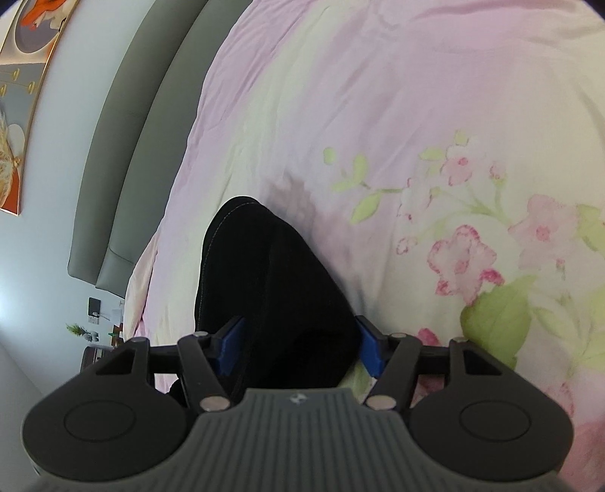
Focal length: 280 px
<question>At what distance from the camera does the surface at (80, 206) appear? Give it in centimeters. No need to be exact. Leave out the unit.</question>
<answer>107</answer>
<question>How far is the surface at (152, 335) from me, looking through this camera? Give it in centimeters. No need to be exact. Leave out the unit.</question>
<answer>68</answer>
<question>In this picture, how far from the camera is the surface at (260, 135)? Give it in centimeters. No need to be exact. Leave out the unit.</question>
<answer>36</answer>
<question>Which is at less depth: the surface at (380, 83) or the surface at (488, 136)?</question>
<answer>surface at (488, 136)</answer>
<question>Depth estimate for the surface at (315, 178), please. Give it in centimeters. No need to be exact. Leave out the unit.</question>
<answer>22</answer>
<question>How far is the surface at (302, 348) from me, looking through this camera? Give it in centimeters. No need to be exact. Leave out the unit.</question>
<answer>13</answer>
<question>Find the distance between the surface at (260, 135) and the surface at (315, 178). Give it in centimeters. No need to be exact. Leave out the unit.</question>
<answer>19</answer>
